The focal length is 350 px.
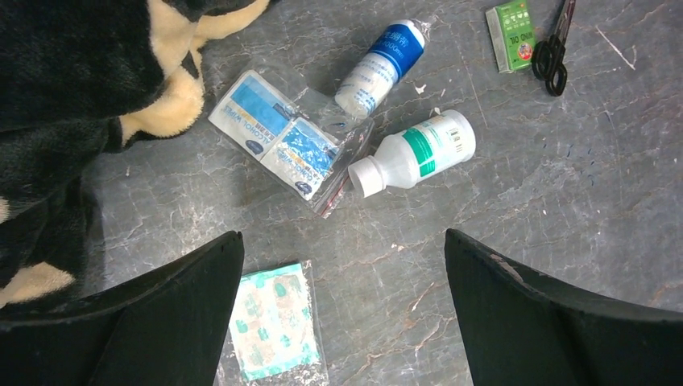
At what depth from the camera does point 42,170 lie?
157 mm

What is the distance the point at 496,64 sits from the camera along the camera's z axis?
1.071 feet

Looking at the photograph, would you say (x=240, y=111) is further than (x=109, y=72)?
Yes

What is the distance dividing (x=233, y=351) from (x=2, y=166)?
0.668ft

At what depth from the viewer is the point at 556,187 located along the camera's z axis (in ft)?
1.172

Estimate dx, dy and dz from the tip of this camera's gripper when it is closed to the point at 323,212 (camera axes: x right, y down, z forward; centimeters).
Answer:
(-1.8, -0.3, 14.5)

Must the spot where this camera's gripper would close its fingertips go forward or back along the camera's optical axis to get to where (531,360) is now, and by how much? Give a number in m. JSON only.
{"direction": "back", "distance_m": 0.070}

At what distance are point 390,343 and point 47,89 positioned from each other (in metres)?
0.304

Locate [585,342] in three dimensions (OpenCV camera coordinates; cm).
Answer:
(4.2, 2.6, 6.1)

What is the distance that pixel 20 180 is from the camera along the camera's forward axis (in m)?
0.150

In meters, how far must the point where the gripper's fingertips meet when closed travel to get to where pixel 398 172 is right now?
0.130

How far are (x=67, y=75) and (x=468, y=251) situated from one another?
174 millimetres

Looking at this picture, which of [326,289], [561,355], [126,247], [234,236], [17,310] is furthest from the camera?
[326,289]

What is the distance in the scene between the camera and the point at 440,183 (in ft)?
1.055

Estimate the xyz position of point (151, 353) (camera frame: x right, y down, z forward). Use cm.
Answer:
(-4.5, 3.6, 7.9)

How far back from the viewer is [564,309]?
0.068m

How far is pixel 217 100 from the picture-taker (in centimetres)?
26.6

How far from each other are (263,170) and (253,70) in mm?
77

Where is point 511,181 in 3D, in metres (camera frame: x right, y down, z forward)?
(0.162, -0.013, 0.342)

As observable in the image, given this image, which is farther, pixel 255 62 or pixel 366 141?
pixel 366 141

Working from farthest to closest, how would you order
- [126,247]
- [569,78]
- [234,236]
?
[569,78]
[126,247]
[234,236]

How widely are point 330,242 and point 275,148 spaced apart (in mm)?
92

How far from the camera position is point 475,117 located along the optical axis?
0.325 meters

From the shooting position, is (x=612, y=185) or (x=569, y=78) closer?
(x=569, y=78)

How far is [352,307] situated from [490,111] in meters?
0.224

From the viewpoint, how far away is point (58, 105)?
0.475ft

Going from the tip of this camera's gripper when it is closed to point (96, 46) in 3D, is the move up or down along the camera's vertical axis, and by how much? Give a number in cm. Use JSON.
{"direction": "up", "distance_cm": 8.3}
